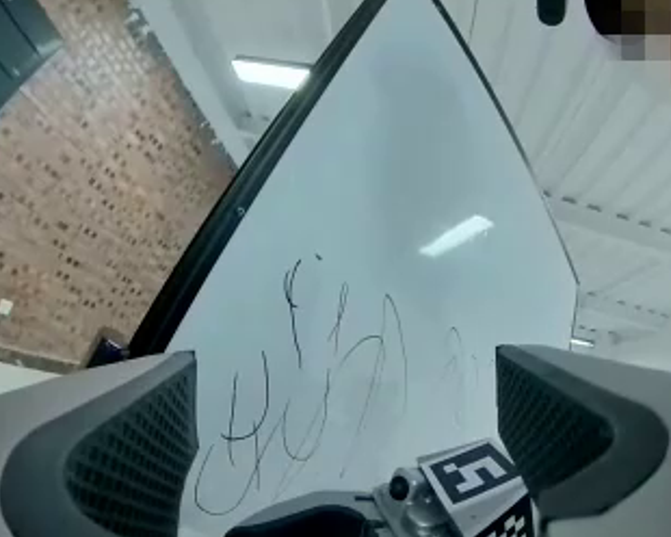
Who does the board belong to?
I can't tell from the photo.

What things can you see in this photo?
I can see a board with dark scribbles, a brick wall, ceiling lights, the gripper's two fingers and a black-and-white patterned marker.

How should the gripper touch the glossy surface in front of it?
Touch it gently and avoid pressing hard, so the surface doesn't get scratched.

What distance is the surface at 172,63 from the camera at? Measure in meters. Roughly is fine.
2.1

